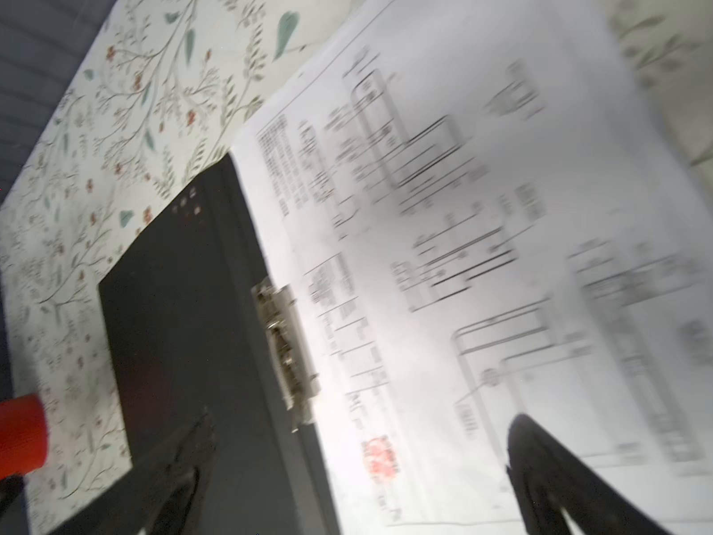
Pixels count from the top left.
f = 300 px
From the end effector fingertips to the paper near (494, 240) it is 10.4 cm.
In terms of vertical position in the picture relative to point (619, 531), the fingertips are further up.
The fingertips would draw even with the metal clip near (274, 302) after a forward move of 11.7 cm.
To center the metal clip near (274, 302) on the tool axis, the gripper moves 6.0 cm to the left and 3.2 cm down.
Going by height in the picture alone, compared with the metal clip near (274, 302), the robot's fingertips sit lower.
